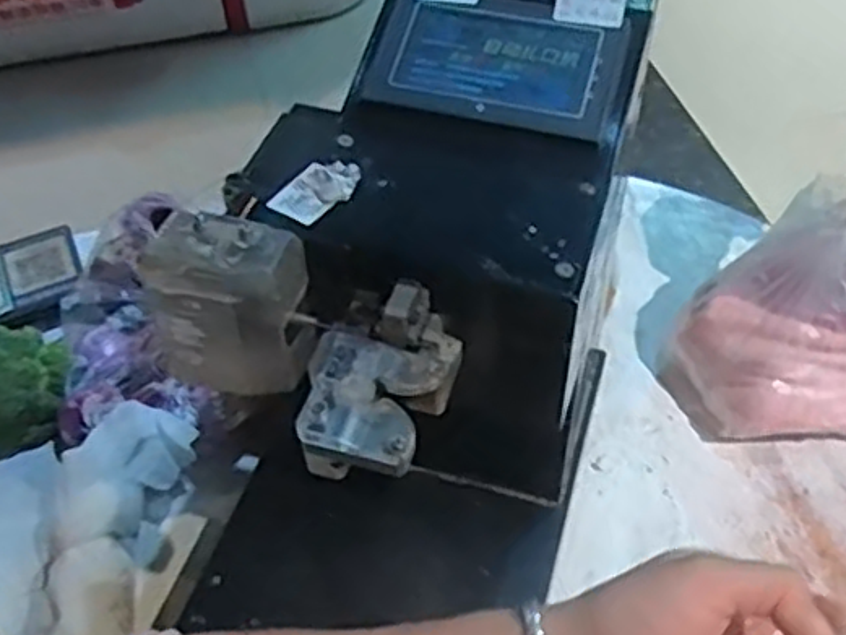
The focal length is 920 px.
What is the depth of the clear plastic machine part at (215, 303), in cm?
47.5
